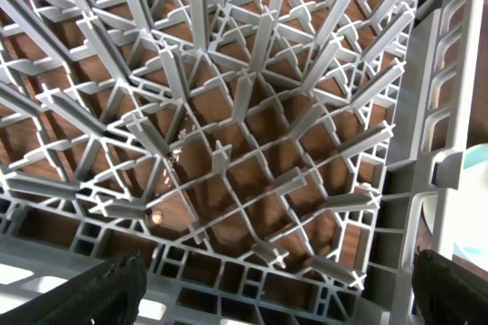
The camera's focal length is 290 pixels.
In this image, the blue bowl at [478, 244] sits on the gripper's right.
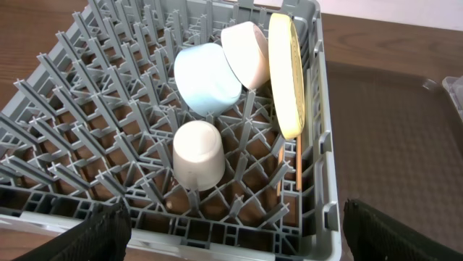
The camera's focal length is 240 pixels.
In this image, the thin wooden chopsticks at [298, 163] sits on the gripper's right.
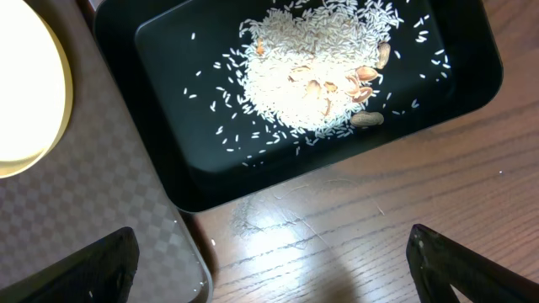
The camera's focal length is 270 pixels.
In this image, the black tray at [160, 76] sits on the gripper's left.
